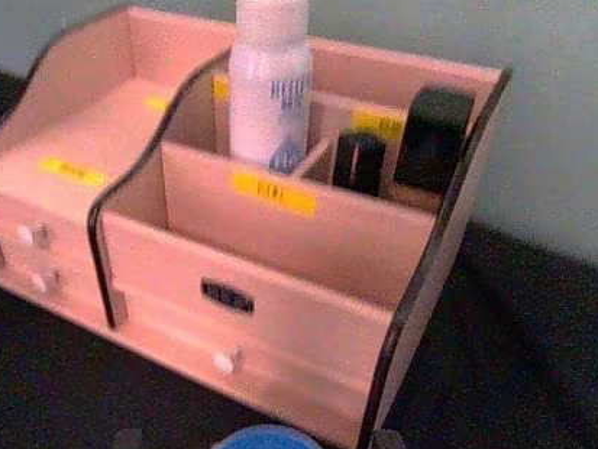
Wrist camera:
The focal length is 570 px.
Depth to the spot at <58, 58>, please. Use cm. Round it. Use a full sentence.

In camera coordinates, the spot at <58, 58> has a depth of 38 cm.

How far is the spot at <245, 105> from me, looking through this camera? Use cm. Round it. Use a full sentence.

The camera is separated from the spot at <245, 105> by 30 cm.

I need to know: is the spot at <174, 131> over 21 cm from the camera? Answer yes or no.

Yes.

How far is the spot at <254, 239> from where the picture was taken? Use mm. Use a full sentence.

The camera sees the spot at <254, 239> at a depth of 332 mm.

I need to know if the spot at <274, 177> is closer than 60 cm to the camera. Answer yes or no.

Yes.

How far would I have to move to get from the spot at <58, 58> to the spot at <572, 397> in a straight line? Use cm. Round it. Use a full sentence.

The actual distance between the spot at <58, 58> and the spot at <572, 397> is close to 38 cm.

